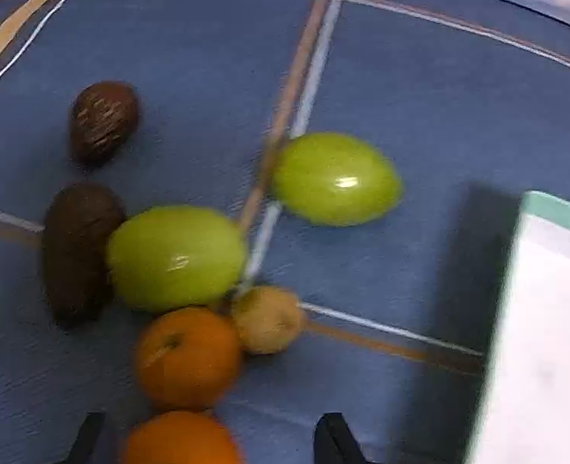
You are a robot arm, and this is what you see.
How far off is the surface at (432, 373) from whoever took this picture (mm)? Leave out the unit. 167
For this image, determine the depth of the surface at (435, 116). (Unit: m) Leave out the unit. 0.235
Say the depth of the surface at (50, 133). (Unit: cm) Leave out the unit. 23.0
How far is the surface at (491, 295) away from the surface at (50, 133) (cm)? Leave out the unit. 23.2
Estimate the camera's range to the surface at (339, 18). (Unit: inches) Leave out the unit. 11.1
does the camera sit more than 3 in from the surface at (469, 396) Yes.
